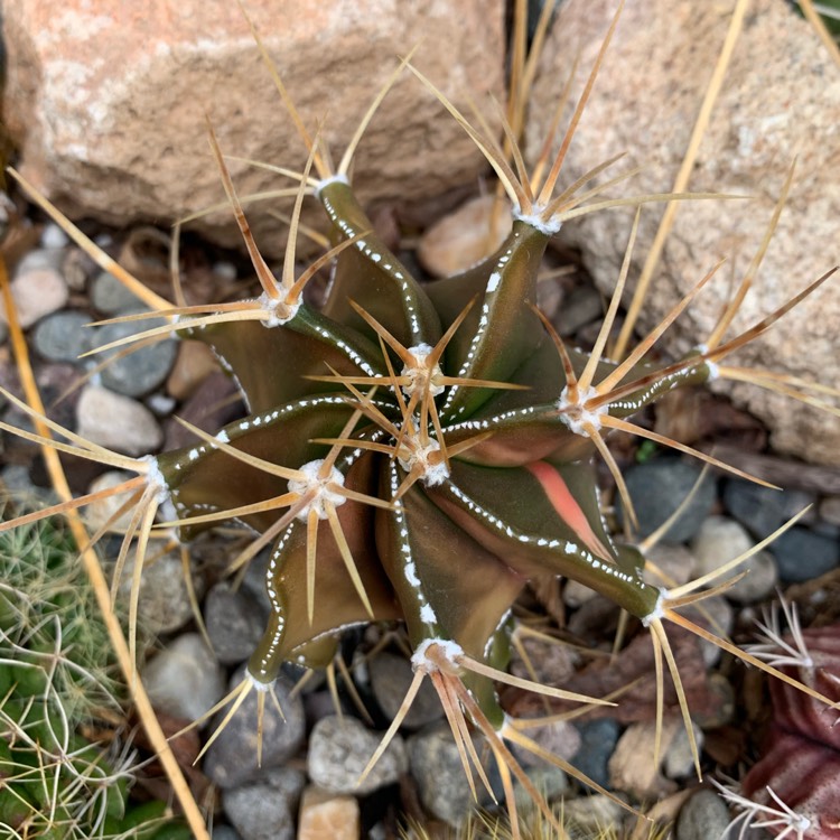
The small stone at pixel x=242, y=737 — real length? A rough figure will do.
Roughly 3 cm.
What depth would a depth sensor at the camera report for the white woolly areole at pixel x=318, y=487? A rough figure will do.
I'd say 21 cm.
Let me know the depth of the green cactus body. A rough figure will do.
That's 21 cm.
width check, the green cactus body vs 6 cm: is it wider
Yes.
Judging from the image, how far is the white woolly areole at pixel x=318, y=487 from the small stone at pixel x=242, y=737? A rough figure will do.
Estimated: 9 cm.
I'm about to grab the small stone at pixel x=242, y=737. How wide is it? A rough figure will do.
About 2 cm across.
